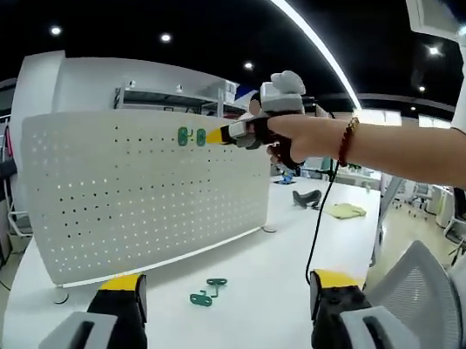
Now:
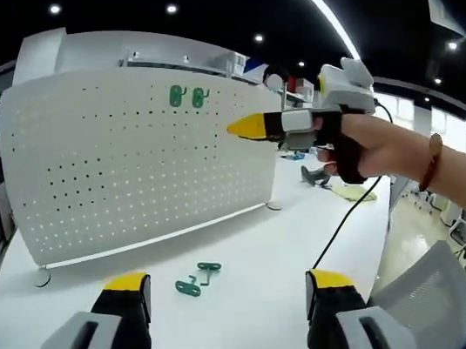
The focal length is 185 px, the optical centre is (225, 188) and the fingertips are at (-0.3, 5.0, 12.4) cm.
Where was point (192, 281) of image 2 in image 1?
[203, 294]
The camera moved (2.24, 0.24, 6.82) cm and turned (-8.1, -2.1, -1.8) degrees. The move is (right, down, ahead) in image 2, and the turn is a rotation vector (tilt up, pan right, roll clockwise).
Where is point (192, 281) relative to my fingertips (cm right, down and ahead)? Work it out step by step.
Match in image 1: (203, 294)
Lens distortion: too large to triangulate
Depth: about 29.3 cm
Right of the camera: about -5.8 cm
Down from the camera: about 16.5 cm
From the fingertips = (right, down, depth) - fingertips = (-5.8, 16.5, 29.3) - (-0.3, 5.0, 12.4) = (-5.5, 11.5, 16.9) cm
Between the fingers? no
